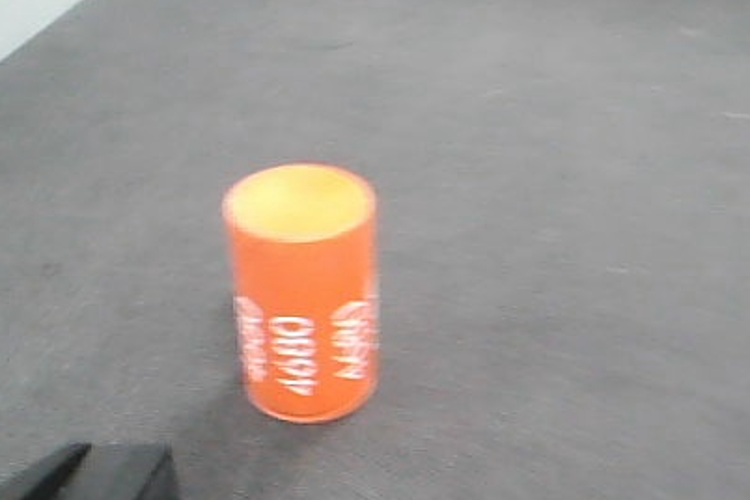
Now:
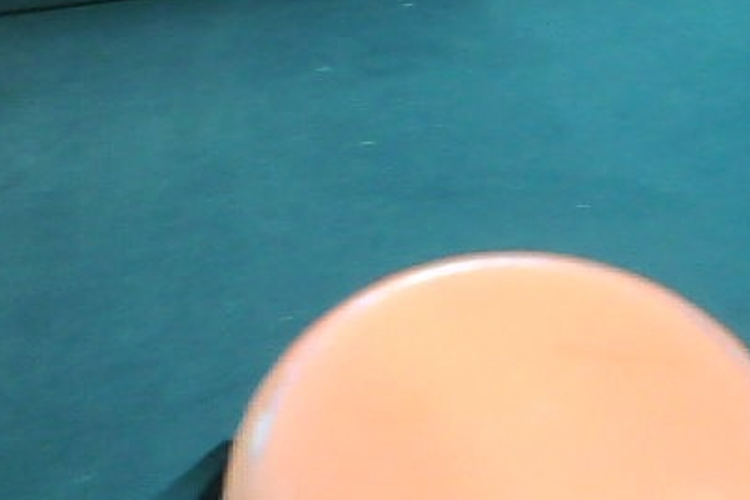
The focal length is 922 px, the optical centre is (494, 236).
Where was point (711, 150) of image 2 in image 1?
out of view
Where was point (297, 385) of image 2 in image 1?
moved
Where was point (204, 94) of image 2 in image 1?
[555, 23]
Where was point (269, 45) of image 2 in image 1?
out of view
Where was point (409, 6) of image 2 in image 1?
out of view
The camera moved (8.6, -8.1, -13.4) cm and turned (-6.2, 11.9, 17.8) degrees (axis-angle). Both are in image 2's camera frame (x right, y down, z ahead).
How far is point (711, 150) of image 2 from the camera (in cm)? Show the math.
Same point in image 1: out of view, so can't triangulate
Estimated depth ≈ 65.6 cm
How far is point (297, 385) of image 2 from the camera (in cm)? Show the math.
Same point in image 1: it moved, so can't triangulate
Estimated depth ≈ 9.2 cm
